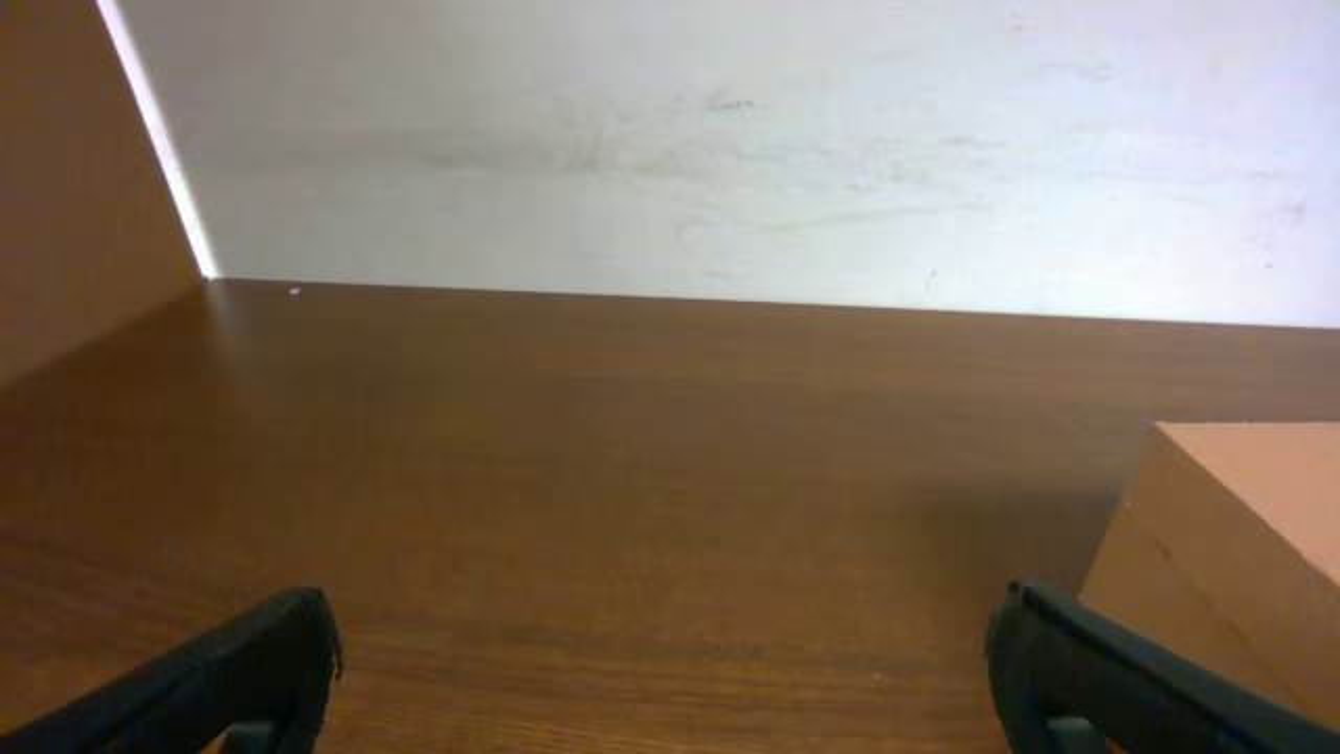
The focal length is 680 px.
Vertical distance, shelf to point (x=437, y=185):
3.8 inches.
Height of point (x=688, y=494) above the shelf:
0.0 inches.
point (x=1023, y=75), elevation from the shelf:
7.6 inches.
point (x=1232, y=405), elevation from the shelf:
0.0 inches.
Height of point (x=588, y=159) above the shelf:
4.8 inches.
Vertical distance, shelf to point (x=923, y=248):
2.2 inches.
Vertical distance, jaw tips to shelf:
6.7 inches.
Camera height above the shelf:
9.7 inches.
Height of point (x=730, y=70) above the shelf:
7.6 inches.
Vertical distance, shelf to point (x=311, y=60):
7.9 inches.
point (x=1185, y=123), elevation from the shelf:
6.4 inches.
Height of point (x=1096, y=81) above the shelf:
7.5 inches.
